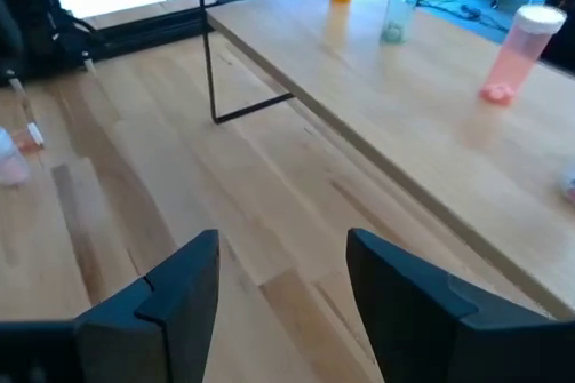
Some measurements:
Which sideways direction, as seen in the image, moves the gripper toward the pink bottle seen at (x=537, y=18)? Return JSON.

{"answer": "right"}

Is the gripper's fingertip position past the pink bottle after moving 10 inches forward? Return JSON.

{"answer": true}

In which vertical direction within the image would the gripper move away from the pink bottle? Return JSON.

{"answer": "down"}

